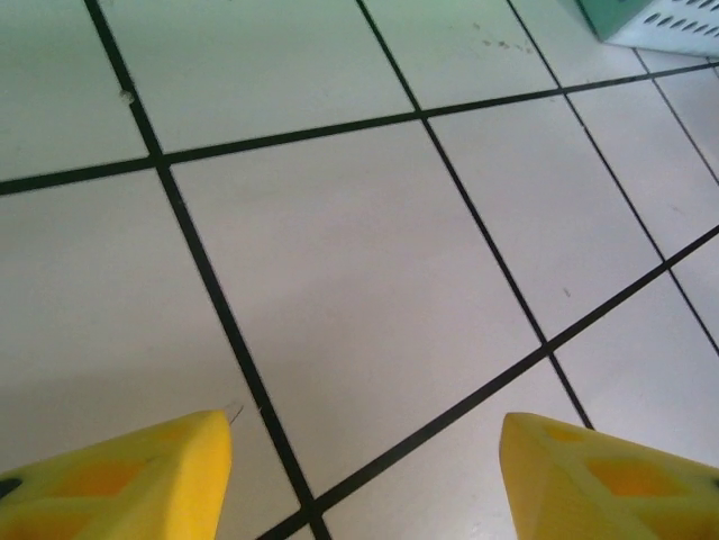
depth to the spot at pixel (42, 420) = 92 mm
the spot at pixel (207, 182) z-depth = 126 mm
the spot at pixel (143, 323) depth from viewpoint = 106 mm
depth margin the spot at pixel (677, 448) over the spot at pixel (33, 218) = 67 mm
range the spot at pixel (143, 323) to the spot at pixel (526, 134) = 174 mm
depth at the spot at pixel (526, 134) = 199 mm
